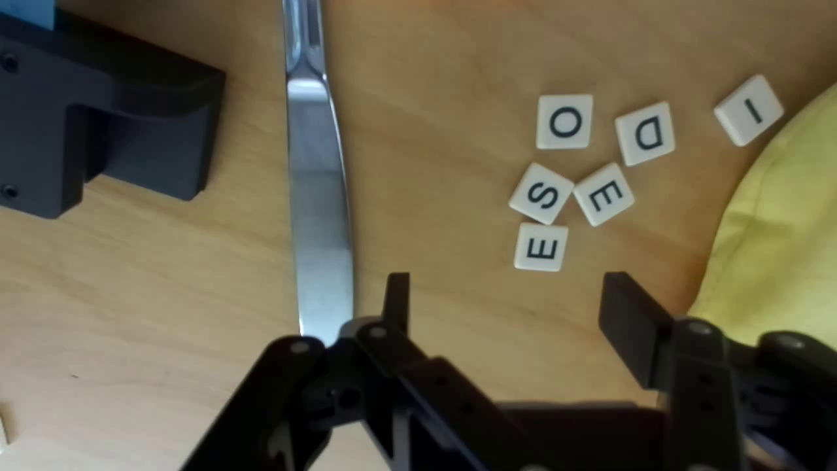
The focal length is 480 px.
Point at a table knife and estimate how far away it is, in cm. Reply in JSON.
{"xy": [320, 215], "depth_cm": 17.5}
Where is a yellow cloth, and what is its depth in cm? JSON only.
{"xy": [785, 242], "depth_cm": 17.1}
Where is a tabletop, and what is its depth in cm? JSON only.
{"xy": [425, 163], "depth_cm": 17.4}
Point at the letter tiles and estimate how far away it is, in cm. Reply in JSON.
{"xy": [541, 195], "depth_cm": 17.9}
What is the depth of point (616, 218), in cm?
18.6
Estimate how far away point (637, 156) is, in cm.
17.6
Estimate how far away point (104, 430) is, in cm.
20.6
